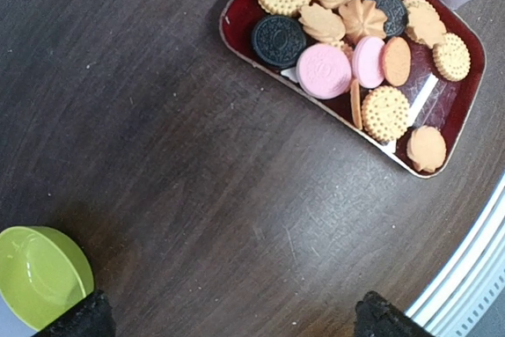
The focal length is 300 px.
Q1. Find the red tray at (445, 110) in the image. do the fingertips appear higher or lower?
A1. lower

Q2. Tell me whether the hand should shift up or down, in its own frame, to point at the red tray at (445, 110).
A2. up

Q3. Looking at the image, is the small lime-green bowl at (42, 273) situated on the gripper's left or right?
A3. left

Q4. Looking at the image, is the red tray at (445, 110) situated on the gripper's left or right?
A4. right

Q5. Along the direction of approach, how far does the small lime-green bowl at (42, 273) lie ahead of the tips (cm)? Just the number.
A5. 11.3

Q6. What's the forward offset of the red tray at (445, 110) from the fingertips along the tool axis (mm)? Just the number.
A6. 173

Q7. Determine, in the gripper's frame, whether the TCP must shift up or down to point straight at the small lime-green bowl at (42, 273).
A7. down

